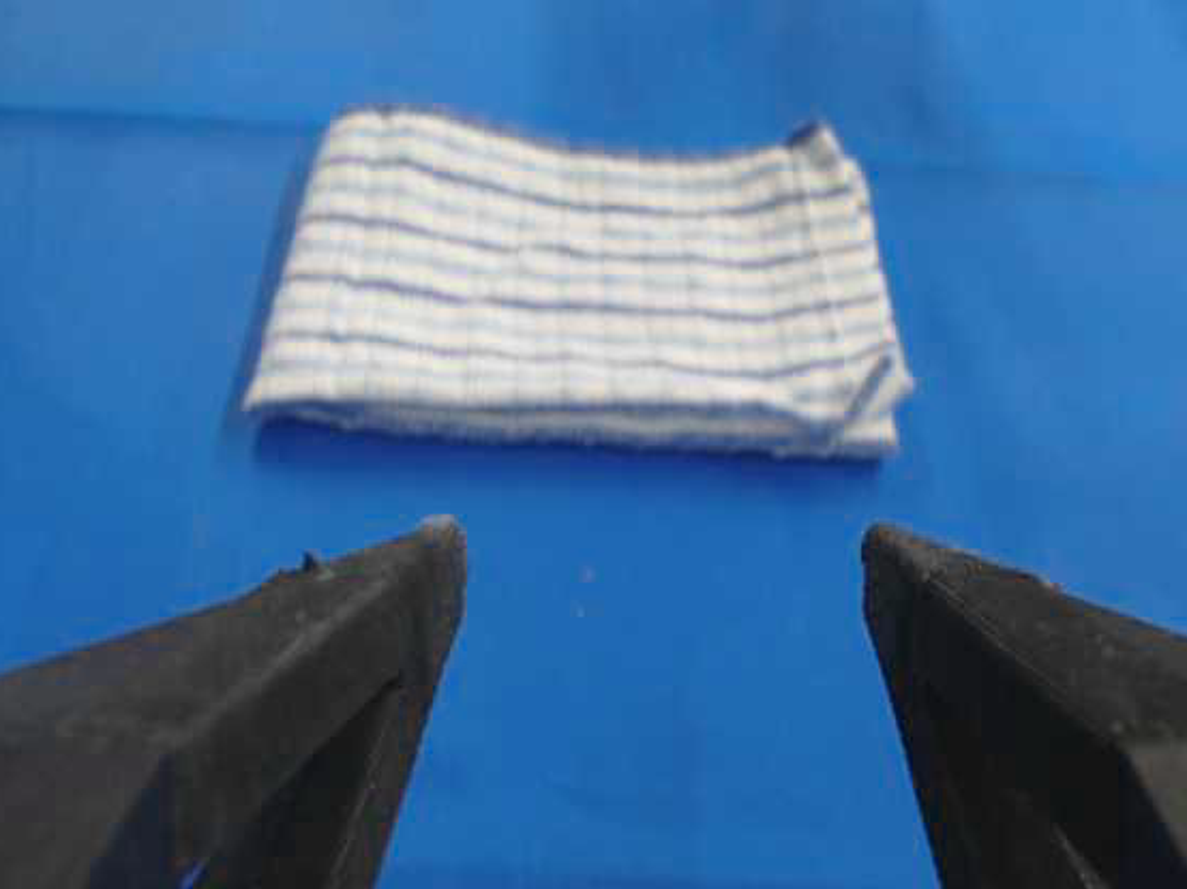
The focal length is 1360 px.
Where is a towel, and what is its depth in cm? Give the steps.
Position in the image: (489, 283)
Edge pixels: (285, 265), (885, 293)
Apparent size = sqrt((885 - 285)^2 + (293 - 265)^2) = 601 px
True size ≈ 18.4 cm
Depth = focal length * true size / apparent size = 1360 * 18.4 / 601 = 41.6 cm
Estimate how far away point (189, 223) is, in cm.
44.0
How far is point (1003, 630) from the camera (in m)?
0.118
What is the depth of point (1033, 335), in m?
0.444
